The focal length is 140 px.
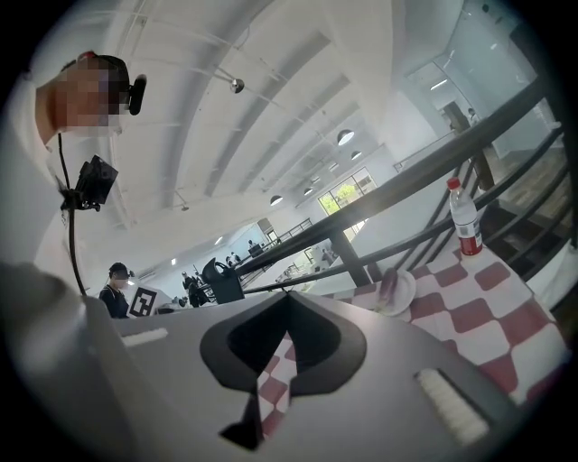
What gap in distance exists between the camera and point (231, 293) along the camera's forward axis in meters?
0.911

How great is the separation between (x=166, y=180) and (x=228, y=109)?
2.260 metres

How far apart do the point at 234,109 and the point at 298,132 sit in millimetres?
2036

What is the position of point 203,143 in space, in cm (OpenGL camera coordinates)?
(-199.6, 196.3, -255.6)

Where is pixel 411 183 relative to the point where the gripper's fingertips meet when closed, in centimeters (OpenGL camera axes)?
(39.9, 19.7, -24.2)

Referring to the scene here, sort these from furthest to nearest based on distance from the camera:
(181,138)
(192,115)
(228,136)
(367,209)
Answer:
1. (228,136)
2. (181,138)
3. (192,115)
4. (367,209)

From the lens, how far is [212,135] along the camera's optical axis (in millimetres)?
2562

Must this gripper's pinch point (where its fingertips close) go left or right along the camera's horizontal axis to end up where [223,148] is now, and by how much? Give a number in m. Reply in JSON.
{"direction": "left", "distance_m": 1.767}

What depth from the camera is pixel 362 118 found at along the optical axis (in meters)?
3.832

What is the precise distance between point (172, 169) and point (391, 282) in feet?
13.694

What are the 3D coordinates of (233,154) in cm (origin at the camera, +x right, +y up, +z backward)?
(-154.7, 199.9, -332.5)

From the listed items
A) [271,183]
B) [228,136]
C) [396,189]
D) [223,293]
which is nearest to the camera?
[396,189]

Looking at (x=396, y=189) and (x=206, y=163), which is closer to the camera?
(x=396, y=189)

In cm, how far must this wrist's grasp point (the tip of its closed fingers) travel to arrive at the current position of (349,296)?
48.3

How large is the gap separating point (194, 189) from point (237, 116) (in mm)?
2441

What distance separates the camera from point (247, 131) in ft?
9.516

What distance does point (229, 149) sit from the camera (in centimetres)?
328.5

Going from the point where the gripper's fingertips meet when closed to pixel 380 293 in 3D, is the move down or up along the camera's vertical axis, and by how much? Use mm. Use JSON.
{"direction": "down", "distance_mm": 164}

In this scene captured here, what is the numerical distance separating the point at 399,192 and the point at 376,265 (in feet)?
6.404

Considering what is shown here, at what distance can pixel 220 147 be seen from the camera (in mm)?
3047

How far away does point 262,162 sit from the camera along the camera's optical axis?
446.9cm

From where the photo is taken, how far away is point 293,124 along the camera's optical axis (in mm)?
3539

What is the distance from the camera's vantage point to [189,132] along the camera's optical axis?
1.942 meters

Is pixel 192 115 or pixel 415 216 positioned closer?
pixel 415 216

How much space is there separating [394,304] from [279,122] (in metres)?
4.317

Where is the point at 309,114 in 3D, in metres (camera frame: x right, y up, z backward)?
(0.546, 3.283, -3.265)

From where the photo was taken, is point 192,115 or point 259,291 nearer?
point 259,291
